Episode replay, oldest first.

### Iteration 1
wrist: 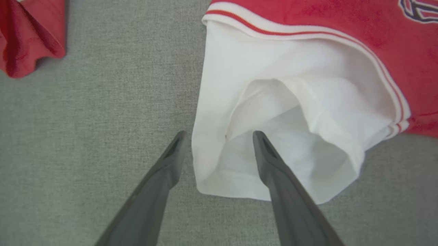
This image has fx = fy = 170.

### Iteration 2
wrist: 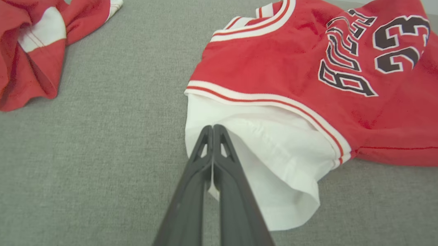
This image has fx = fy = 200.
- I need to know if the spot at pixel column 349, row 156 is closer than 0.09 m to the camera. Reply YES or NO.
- NO
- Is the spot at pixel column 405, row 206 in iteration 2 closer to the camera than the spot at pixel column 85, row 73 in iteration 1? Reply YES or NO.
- NO
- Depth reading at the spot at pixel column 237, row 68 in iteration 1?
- roughly 0.112 m
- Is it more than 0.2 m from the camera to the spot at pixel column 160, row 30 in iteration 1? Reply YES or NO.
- NO
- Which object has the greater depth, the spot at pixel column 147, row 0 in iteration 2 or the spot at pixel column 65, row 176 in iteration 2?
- the spot at pixel column 147, row 0 in iteration 2
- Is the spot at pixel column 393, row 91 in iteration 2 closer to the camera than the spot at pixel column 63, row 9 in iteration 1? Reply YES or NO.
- NO
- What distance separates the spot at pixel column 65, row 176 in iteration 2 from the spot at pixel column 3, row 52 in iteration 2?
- roughly 0.125 m
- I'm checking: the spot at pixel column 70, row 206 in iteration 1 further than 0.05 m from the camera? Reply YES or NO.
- YES
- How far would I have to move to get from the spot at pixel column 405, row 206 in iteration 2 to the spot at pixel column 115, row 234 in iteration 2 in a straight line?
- roughly 0.235 m
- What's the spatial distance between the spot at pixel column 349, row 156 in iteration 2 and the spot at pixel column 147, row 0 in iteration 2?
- roughly 0.305 m
